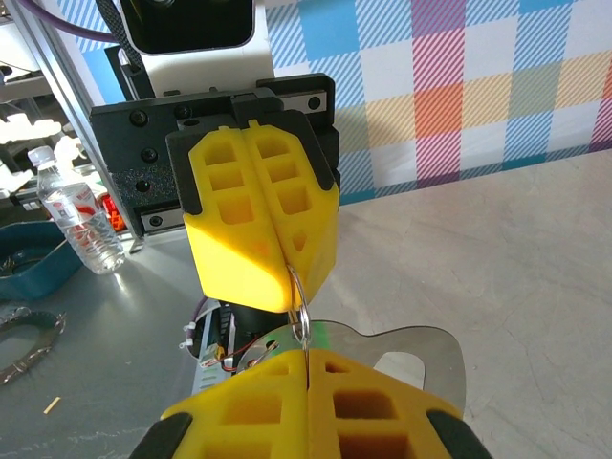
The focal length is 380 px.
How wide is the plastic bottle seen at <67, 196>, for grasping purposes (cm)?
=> About 7.2 cm across.
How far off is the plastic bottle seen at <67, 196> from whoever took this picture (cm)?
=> 59.0 cm or so.
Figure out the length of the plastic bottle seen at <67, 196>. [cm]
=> 23.1 cm or so.
